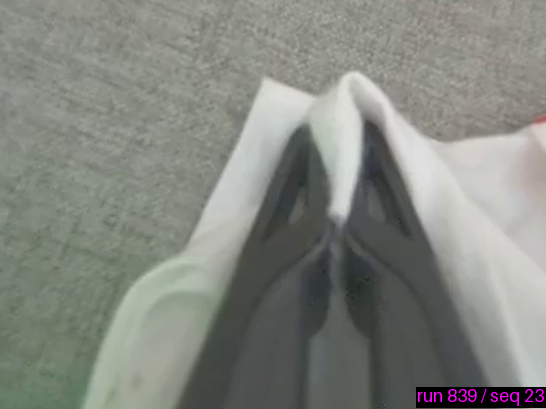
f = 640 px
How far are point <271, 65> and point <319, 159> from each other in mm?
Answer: ~20mm.
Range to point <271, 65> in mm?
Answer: ~100mm.
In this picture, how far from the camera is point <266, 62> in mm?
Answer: ~100mm.
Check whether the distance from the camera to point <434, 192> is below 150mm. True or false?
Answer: True.
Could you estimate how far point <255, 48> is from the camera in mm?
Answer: ~100mm.
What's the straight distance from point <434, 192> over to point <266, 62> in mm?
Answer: ~33mm.
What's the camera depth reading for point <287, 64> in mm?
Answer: ~101mm.
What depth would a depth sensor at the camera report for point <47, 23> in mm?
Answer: ~96mm.
